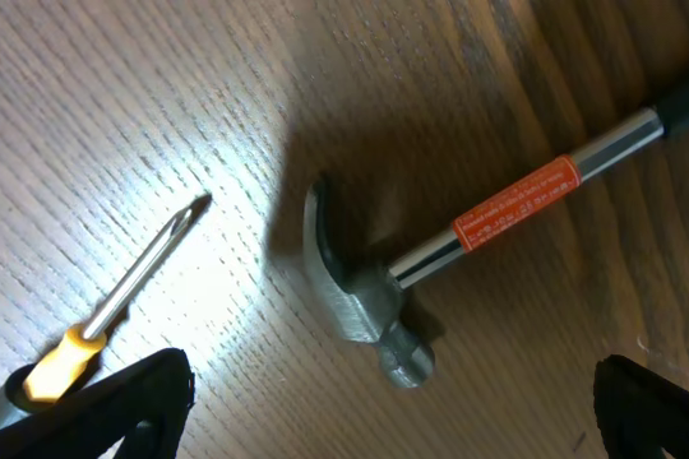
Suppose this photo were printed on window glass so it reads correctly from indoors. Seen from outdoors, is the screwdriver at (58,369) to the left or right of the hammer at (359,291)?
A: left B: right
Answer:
B
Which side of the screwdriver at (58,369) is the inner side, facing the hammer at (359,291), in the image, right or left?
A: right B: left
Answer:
A
